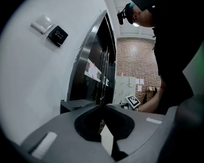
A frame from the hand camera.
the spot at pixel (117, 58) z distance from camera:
270 cm
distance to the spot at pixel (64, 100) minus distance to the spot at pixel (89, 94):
-41 cm
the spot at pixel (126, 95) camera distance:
180 cm
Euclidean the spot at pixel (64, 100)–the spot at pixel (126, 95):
198 cm
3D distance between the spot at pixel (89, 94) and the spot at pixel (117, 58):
276 cm
